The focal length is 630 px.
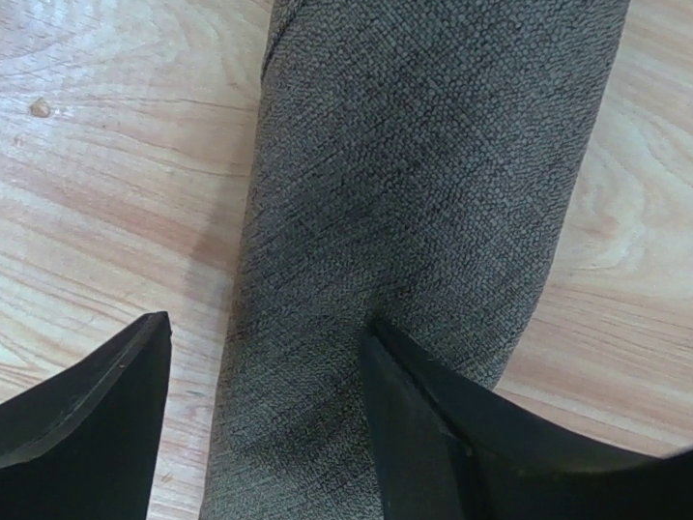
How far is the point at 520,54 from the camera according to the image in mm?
127

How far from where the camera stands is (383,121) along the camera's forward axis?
0.129 meters

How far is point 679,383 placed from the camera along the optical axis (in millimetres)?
200

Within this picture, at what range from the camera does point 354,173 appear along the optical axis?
133mm

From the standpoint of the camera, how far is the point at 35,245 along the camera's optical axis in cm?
15.4

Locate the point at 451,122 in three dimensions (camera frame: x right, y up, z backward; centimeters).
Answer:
(2.1, 2.8, -13.0)

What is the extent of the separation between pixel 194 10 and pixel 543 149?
82 millimetres

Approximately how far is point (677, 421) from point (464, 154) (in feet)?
0.422

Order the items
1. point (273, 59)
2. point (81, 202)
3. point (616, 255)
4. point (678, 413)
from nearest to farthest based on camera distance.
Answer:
point (273, 59) → point (81, 202) → point (616, 255) → point (678, 413)

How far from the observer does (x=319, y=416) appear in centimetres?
15.3

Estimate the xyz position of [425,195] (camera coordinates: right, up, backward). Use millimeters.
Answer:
(16, 14, -136)

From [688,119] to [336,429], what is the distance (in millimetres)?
115

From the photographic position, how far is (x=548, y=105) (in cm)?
13.3

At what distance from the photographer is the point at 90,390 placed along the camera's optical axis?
0.095 m

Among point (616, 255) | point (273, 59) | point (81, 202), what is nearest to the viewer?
point (273, 59)

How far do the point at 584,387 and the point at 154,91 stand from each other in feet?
0.490

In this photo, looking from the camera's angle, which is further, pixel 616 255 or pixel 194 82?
pixel 616 255

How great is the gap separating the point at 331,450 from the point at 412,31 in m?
0.099

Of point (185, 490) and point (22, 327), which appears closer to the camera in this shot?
point (22, 327)

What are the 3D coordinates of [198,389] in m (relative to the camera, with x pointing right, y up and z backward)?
(-0.044, -0.038, -0.179)

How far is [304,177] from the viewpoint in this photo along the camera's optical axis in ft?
0.440
